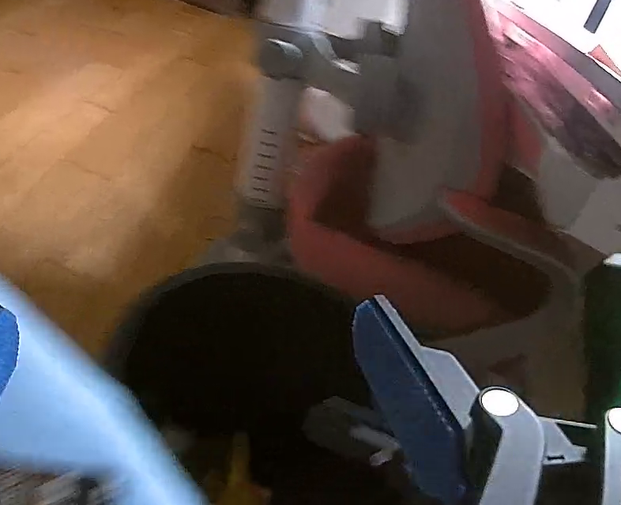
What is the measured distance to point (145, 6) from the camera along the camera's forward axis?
2.047 meters

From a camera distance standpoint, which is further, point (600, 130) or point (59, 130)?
point (59, 130)

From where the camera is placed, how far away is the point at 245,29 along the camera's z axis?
7.449 feet

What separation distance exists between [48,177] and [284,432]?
834mm

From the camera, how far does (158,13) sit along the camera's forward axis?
6.653 feet

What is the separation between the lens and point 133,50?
1.655 metres

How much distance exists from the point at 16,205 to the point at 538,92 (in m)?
0.989

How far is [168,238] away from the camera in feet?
3.446

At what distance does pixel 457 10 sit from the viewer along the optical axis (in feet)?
1.426

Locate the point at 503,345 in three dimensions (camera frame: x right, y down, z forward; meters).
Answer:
(0.245, 0.119, 0.567)

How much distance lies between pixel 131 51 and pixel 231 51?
49.7 cm

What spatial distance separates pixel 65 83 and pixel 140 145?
379 mm

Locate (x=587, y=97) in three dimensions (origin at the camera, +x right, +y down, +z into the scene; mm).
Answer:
(255, -120, 366)

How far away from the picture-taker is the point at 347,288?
0.624m

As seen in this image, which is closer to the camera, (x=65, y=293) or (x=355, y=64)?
(x=355, y=64)

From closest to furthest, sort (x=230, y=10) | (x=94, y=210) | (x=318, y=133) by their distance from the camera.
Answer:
1. (x=94, y=210)
2. (x=318, y=133)
3. (x=230, y=10)

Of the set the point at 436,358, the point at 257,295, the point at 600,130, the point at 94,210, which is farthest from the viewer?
the point at 94,210

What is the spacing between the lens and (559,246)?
0.478 meters

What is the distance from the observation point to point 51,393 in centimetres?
16.4

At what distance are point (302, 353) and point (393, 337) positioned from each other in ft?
1.351

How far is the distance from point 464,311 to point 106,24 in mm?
1876

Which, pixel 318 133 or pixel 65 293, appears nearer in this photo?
pixel 65 293

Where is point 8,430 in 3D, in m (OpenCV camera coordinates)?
(-0.105, 0.071, 0.146)
